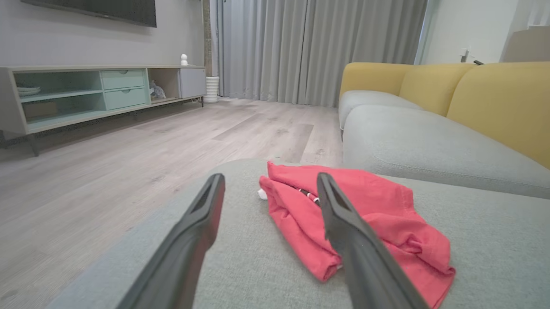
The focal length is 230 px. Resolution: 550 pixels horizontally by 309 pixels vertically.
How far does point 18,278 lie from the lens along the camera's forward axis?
584mm

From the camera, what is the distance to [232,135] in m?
1.909

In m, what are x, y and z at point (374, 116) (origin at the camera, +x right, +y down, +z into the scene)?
(0.493, -0.186, 1.161)

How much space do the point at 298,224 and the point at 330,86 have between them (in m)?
3.544

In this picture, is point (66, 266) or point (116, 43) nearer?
point (66, 266)

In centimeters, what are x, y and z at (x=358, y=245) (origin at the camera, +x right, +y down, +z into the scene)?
(2.5, 2.7, 6.9)

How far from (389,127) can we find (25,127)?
1.835 metres

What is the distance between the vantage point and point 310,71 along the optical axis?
353.0 cm

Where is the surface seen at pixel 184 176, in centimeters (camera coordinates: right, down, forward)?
(-47.7, 11.4, 120.4)

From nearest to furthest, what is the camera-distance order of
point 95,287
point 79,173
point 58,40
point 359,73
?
1. point 95,287
2. point 79,173
3. point 58,40
4. point 359,73

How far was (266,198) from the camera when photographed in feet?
1.159

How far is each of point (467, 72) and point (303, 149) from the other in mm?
1079

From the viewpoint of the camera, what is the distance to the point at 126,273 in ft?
0.753

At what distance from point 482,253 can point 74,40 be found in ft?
8.069

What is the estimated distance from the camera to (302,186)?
306mm

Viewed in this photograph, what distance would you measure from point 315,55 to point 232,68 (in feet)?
4.348

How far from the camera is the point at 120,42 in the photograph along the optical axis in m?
2.070

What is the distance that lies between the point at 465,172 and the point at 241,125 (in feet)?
6.028

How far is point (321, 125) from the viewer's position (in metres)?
2.422

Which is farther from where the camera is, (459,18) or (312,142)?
(459,18)

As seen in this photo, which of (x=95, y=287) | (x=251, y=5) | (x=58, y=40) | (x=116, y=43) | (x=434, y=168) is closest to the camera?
(x=95, y=287)

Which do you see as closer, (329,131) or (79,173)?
(79,173)

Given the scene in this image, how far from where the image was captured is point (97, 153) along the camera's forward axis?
140.2cm
